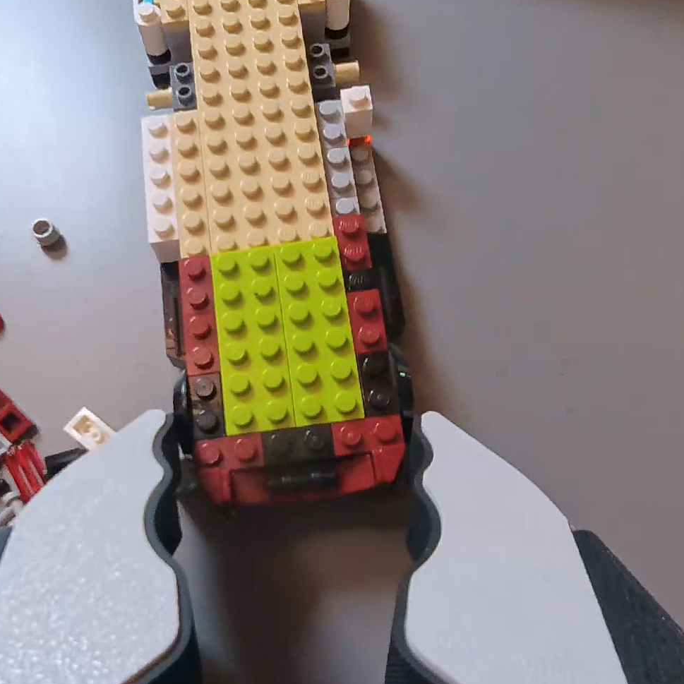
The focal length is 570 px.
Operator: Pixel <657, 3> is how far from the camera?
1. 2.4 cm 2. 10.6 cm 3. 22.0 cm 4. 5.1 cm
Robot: 3
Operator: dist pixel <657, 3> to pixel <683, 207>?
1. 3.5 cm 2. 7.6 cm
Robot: 2
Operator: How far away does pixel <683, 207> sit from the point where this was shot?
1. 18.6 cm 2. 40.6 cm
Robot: 1
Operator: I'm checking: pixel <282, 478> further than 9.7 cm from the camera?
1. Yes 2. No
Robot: 1
